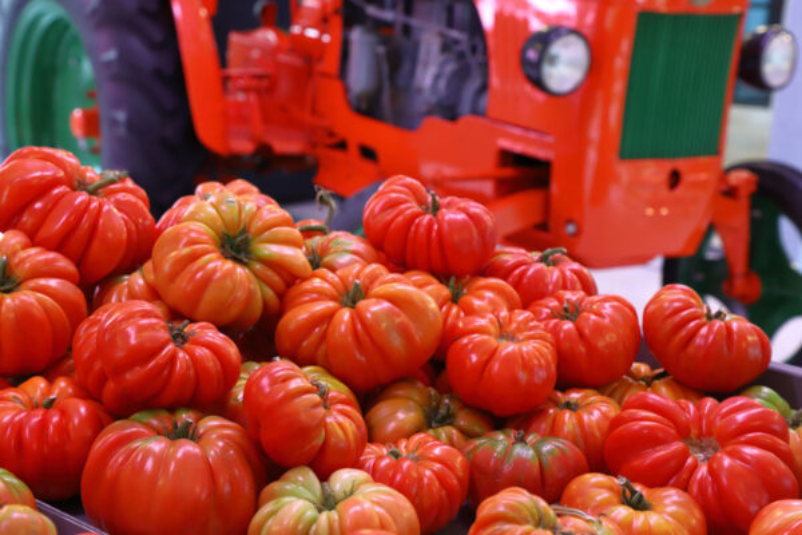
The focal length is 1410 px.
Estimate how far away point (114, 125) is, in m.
5.190
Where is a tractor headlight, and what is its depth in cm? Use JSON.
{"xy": [556, 59], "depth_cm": 433.6}
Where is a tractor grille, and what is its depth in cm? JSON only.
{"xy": [678, 84], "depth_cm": 464.7}
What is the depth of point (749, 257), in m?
5.200
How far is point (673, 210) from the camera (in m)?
4.708
